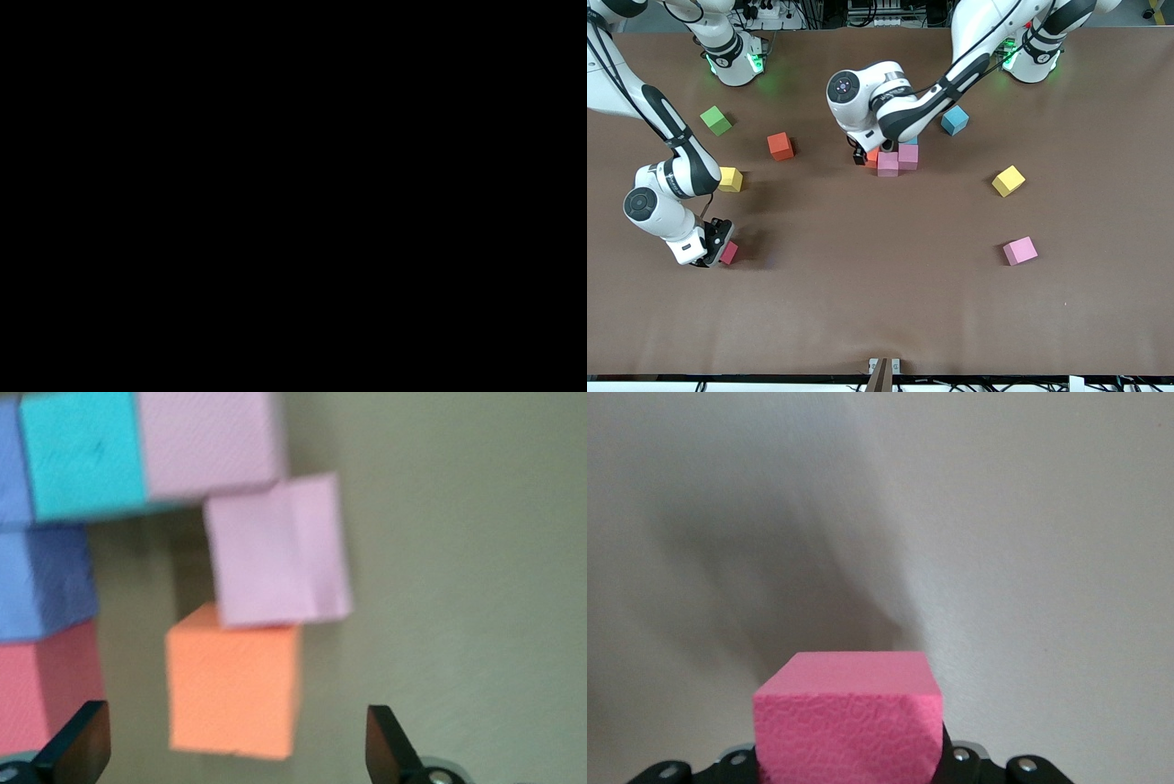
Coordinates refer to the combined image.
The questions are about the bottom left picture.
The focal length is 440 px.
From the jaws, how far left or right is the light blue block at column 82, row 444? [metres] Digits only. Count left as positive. +0.076
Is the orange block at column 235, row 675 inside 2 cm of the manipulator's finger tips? No.
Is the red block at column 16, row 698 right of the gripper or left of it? left
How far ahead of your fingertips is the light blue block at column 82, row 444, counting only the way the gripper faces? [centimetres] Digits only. 5.1
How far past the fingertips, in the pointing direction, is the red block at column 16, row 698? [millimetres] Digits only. 60
